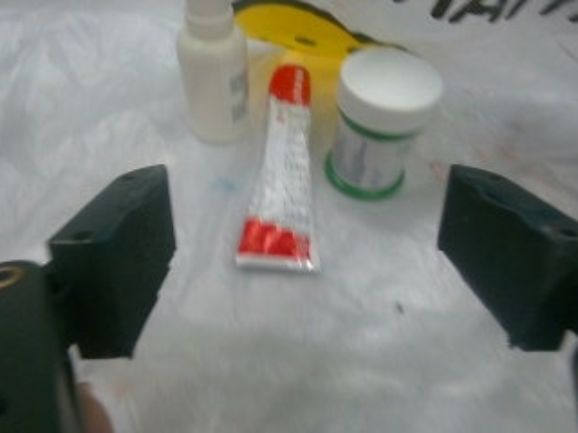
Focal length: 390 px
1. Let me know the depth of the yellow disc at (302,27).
20.4cm
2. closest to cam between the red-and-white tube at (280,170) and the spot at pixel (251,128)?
the red-and-white tube at (280,170)
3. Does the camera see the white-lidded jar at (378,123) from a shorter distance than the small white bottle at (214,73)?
yes
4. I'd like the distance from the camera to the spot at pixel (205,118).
18.9cm
